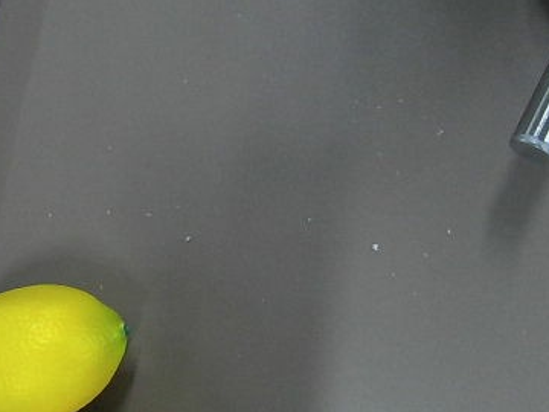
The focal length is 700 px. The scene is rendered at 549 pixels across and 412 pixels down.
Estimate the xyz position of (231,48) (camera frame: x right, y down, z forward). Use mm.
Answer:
(-23, -82, 373)

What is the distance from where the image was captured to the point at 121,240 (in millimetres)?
374

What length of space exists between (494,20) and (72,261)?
9.85 inches

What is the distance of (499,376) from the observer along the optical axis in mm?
343

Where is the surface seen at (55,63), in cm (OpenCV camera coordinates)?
(-11.8, -7.7, 38.5)

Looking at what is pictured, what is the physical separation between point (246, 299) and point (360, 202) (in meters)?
0.077

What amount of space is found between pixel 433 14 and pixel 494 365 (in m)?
0.177

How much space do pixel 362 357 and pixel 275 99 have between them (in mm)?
139

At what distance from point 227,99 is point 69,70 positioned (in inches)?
3.50

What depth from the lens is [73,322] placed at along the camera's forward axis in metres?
0.327

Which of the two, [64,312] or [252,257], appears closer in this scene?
[64,312]

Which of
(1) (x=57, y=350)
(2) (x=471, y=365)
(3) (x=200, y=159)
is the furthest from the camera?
(3) (x=200, y=159)

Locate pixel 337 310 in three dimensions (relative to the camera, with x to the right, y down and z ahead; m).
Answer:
(0.032, 0.053, 0.356)

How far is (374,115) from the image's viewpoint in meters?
0.360

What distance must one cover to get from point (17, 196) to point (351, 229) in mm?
181

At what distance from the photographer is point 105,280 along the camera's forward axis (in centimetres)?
37.3

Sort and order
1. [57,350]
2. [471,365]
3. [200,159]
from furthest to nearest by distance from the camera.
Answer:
[200,159]
[471,365]
[57,350]

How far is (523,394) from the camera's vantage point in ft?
1.117

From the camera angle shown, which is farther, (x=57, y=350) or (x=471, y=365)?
(x=471, y=365)

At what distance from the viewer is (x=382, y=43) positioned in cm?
36.2

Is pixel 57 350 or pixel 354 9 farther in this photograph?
pixel 354 9

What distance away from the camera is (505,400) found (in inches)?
13.44

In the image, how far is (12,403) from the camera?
1.048ft
